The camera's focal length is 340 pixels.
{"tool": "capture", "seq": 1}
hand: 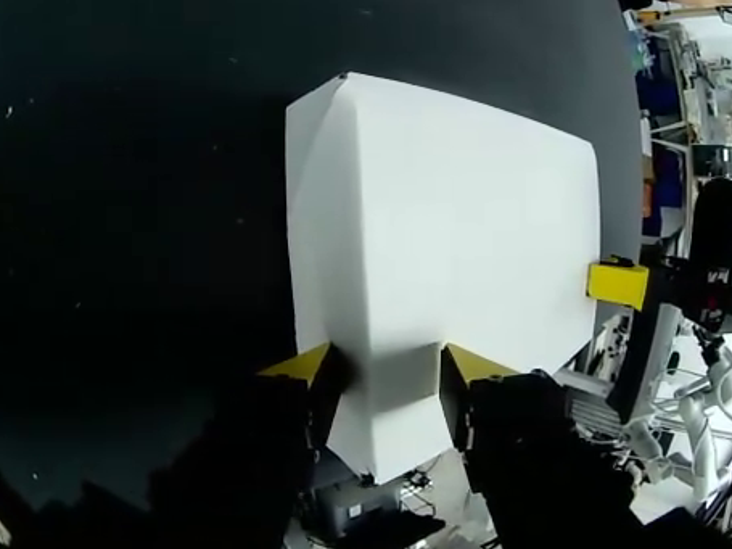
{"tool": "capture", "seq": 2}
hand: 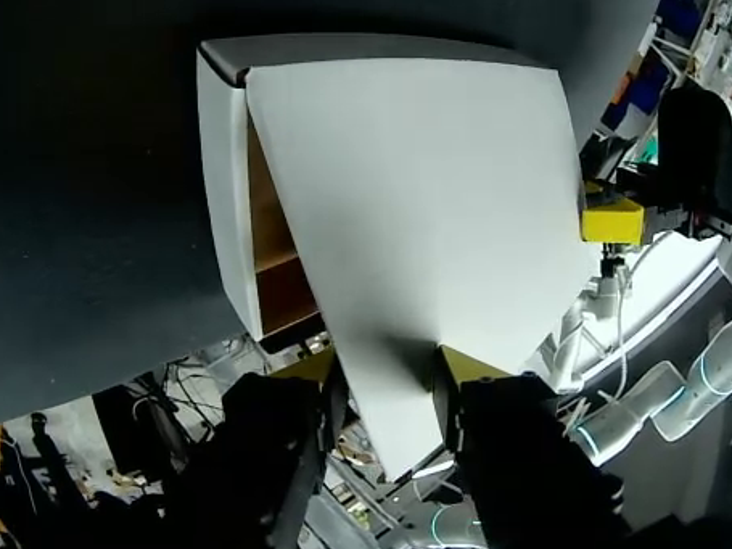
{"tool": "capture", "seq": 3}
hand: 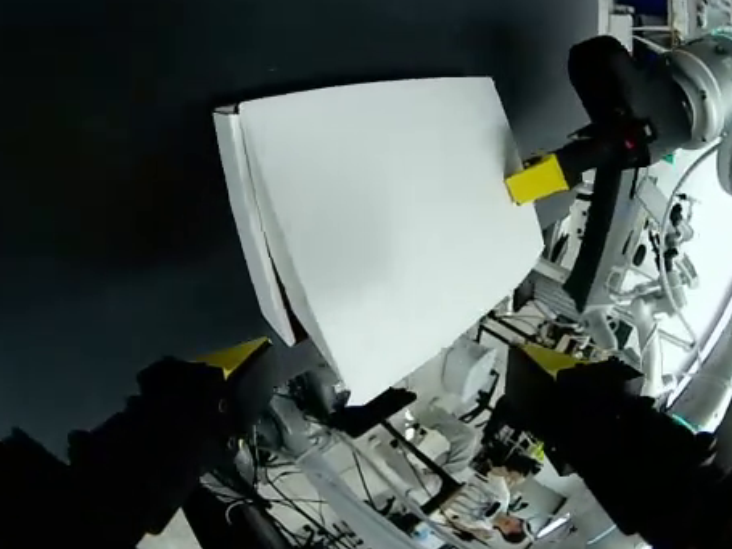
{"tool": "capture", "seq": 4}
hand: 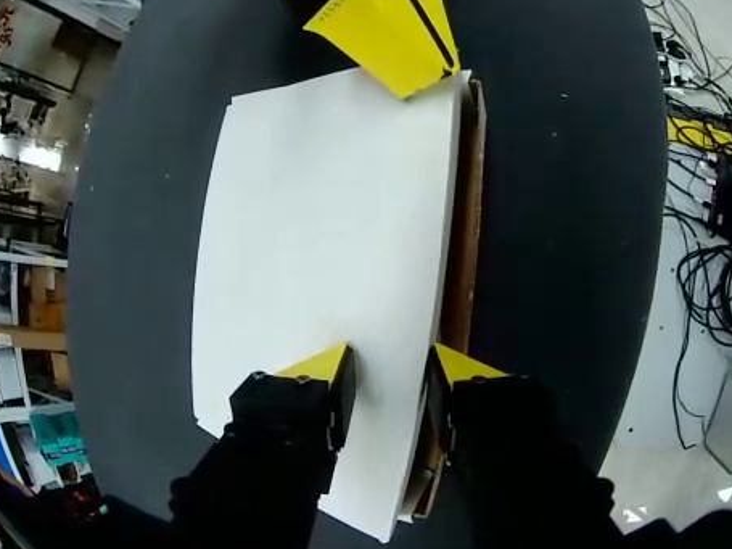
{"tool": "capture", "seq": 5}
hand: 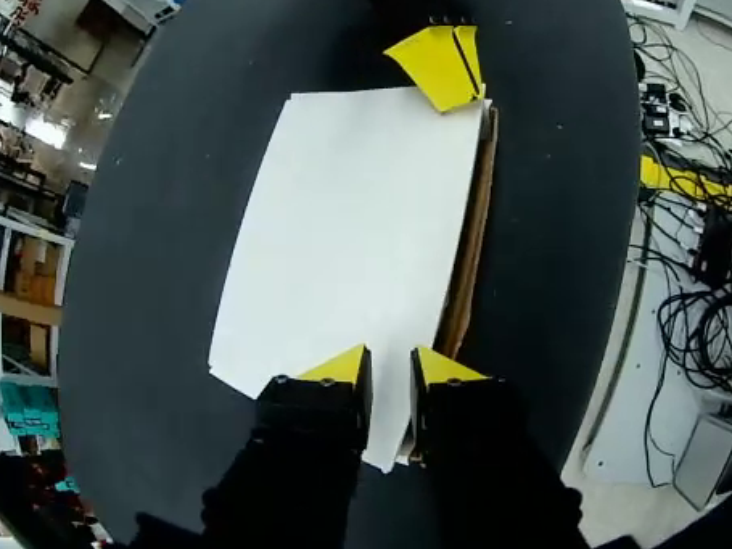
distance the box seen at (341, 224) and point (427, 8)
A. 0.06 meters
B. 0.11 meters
B
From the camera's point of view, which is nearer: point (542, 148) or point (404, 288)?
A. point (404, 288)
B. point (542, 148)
A
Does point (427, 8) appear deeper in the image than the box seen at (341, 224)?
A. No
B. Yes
A
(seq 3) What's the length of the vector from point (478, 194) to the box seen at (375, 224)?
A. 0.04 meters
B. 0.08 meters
B
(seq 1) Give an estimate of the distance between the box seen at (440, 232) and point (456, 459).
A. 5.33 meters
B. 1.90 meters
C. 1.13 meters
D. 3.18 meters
B
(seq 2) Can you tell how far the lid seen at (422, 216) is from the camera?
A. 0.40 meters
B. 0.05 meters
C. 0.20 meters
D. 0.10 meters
D
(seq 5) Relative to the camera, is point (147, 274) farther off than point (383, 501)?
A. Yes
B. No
A
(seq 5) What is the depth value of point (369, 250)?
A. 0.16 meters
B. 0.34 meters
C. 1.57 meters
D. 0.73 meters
A
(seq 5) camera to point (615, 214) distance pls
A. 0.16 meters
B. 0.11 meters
A
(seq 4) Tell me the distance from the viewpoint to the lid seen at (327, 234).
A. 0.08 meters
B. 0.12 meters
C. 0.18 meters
B
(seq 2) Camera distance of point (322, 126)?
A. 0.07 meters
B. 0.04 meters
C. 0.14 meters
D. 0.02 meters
A
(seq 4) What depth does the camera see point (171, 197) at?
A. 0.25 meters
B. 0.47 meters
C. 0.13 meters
A
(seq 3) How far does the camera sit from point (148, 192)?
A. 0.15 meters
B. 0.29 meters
A
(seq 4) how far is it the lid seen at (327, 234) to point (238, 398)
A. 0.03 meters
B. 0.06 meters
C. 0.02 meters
B
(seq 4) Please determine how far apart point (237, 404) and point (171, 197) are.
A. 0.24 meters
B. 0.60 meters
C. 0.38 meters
A
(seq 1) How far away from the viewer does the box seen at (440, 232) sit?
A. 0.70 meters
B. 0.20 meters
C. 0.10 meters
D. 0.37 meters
C
